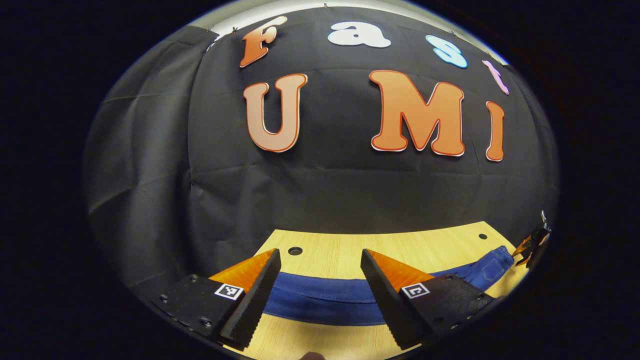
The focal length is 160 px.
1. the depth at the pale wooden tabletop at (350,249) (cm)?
About 53.2 centimetres.
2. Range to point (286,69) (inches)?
It's about 16.3 inches away.
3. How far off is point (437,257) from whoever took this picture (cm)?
40.5 centimetres from the camera.
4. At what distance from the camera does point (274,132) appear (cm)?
Somewhere near 50.1 centimetres.
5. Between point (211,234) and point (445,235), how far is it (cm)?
I'd say 102.8 centimetres.
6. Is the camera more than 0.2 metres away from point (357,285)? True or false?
true
